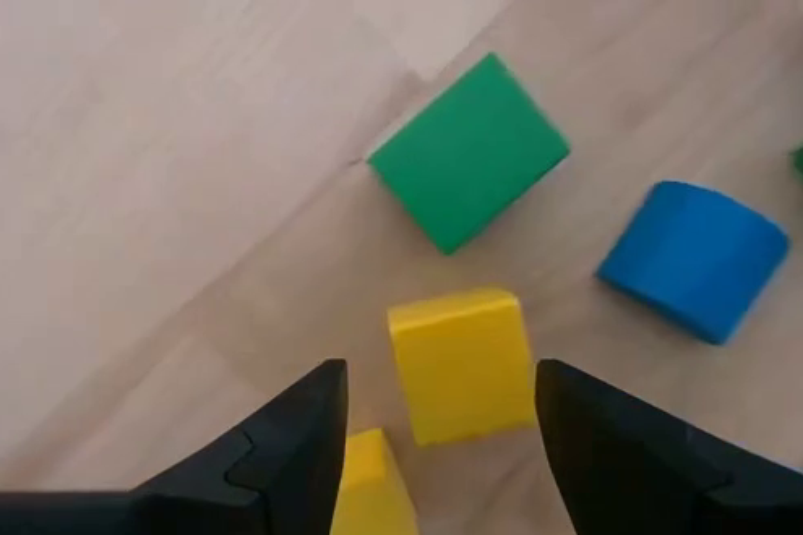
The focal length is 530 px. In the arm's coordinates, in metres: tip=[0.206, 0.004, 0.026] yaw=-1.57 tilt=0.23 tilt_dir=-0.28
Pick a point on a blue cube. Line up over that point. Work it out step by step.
Blue cube: pixel (699, 252)
Spot straight below the gripper: (433, 380)
Gap right in the picture ≈ 0.064 m
Gap up in the picture ≈ 0.027 m
Picture right, in the arm's axes = (cos(yaw), sin(yaw)) = (cos(-1.57), sin(-1.57)) = (0.001, -1.000)
Picture up, in the arm's axes = (-sin(yaw), cos(yaw)) = (1.000, 0.001)
Move = gap right × picture right + gap up × picture up = 0.064 × (0.001, -1.000) + 0.027 × (1.000, 0.001) = (0.027, -0.064) m
New position = tip + move = (0.206, 0.004) + (0.027, -0.064) = (0.233, -0.060) m
Length of the move = √(0.027² + (-0.064)²) = 0.069 m
Lined up before moving (within 0.02 m)? 0.069 ≥ 0.02, so no
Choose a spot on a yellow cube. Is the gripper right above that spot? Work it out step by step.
Yellow cube: pixel (458, 333)
Spot straight below the gripper: (433, 380)
Gap right in the picture ≈ 0.005 m
Gap up in the picture ≈ 0.010 m
Picture right, in the arm's axes = (cos(yaw), sin(yaw)) = (cos(-1.57), sin(-1.57)) = (0.001, -1.000)
Picture up, in the arm's axes = (-sin(yaw), cos(yaw)) = (1.000, 0.001)
Move = gap right × picture right + gap up × picture up = 0.005 × (0.001, -1.000) + 0.010 × (1.000, 0.001) = (0.010, -0.005) m
New position = tip + move = (0.206, 0.004) + (0.010, -0.005) = (0.216, -0.001) m
Length of the move = √(0.010² + (-0.005)²) = 0.011 m
Lined up (within 0.02 m)? 0.011 < 0.02, so yes
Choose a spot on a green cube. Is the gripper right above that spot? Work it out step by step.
Green cube: pixel (479, 146)
Spot straight below the gripper: (433, 380)
Gap right in the picture ≈ 0.011 m
Gap up in the picture ≈ 0.051 m
Picture right, in the arm's axes = (cos(yaw), sin(yaw)) = (cos(-1.57), sin(-1.57)) = (0.001, -1.000)
Picture up, in the arm's axes = (-sin(yaw), cos(yaw)) = (1.000, 0.001)
Move = gap right × picture right + gap up × picture up = 0.011 × (0.001, -1.000) + 0.051 × (1.000, 0.001) = (0.051, -0.011) m
New position = tip + move = (0.206, 0.004) + (0.051, -0.011) = (0.257, -0.007) m
Length of the move = √(0.051² + (-0.011)²) = 0.052 m
Lined up (within 0.02 m)? 0.052 ≥ 0.02, so no
